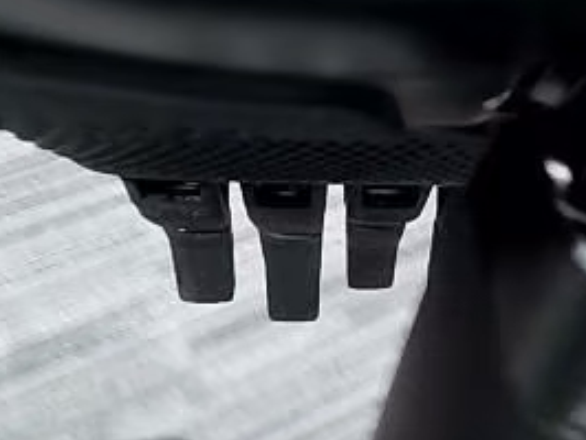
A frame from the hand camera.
1. Guess how far the point at (181, 313) is from the lens.
61.6 centimeters
2. In terms of depth, which comes first from the camera: the point at (432, 311) or the point at (194, 69)?
the point at (194, 69)
3. If you measured from the camera, would the point at (144, 434) or the point at (560, 434) be closer?
the point at (560, 434)
4. how about the point at (294, 212), is it farther than 5.5 centimeters from the camera
yes
